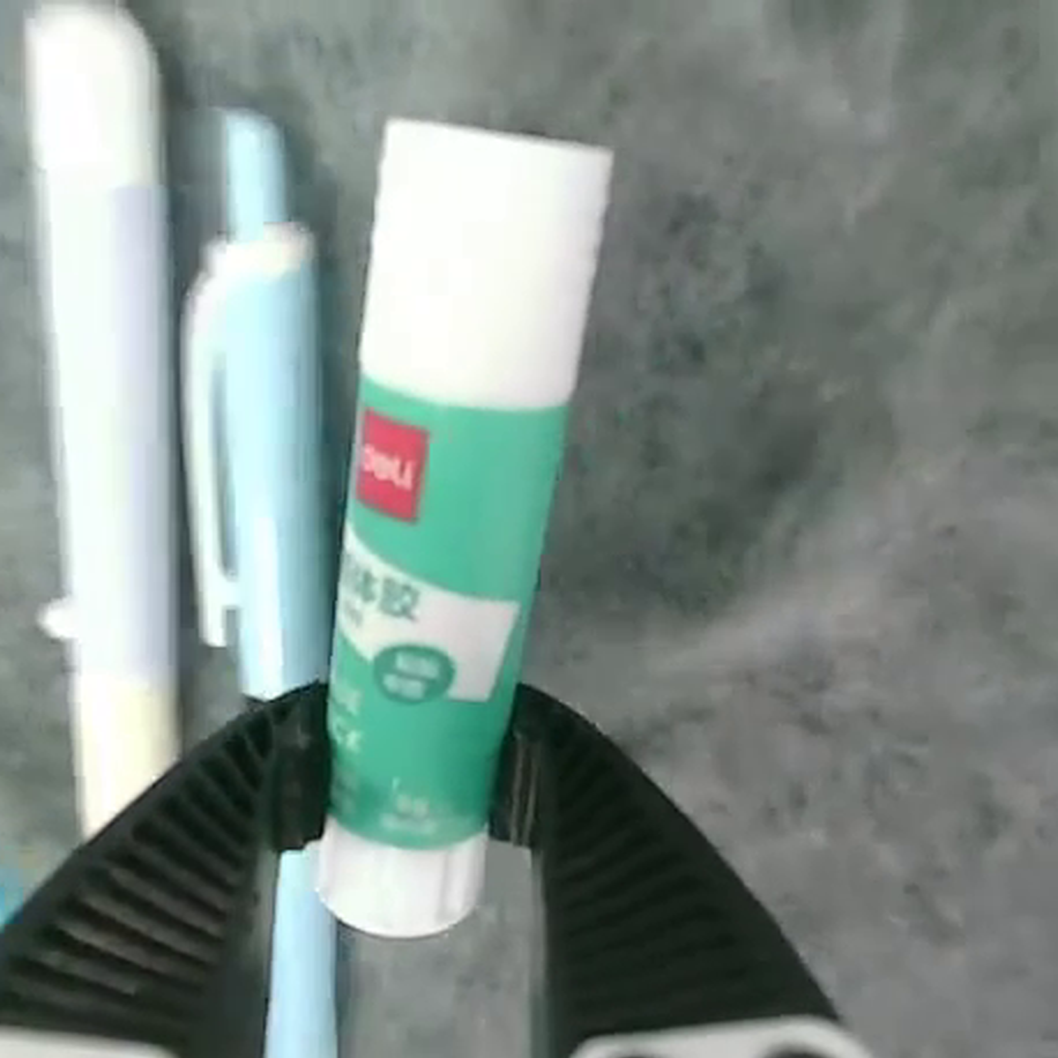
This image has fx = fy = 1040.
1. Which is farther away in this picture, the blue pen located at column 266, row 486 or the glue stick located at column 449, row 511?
The blue pen.
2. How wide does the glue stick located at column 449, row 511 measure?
21 mm.
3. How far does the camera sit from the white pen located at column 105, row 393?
121 mm.
